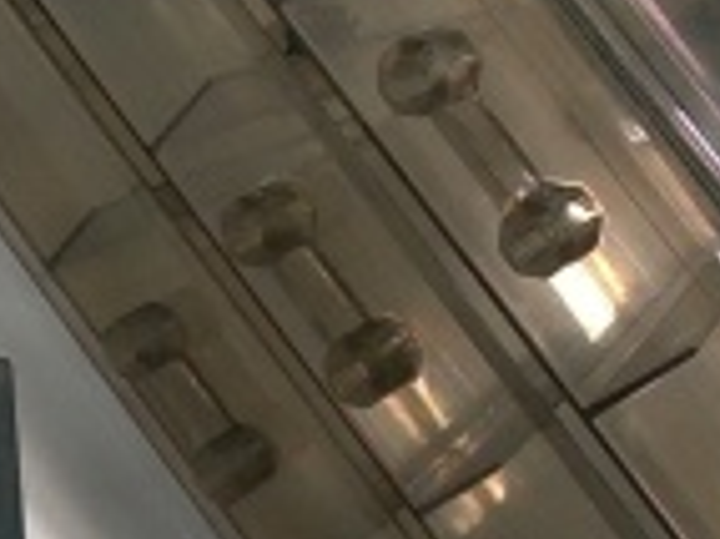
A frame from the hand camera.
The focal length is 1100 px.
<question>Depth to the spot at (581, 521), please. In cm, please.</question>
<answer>15.6 cm.</answer>
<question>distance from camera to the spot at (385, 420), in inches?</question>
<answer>6.6 in.</answer>
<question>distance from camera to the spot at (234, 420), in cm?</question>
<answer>18.0 cm.</answer>
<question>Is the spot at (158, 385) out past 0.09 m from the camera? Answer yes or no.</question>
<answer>Yes.</answer>
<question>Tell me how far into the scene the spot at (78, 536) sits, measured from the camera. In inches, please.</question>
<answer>6.8 in.</answer>
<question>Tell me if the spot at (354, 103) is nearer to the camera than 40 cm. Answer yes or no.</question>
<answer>Yes.</answer>
